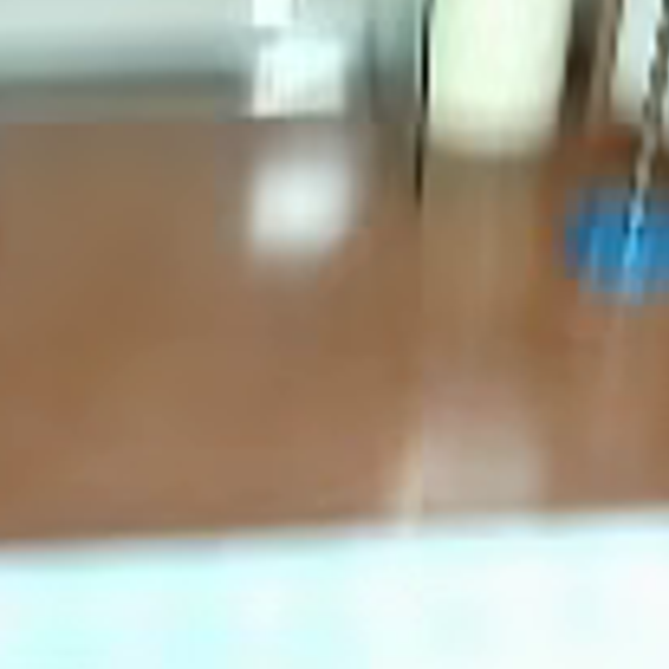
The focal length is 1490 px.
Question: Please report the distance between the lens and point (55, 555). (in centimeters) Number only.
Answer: 91.7

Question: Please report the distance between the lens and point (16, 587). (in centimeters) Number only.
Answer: 86.8

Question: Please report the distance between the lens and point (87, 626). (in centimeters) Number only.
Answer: 84.5

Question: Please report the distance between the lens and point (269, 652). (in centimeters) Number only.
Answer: 83.7

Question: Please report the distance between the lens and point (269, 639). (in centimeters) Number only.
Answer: 84.5

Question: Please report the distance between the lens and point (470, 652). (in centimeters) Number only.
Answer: 85.8

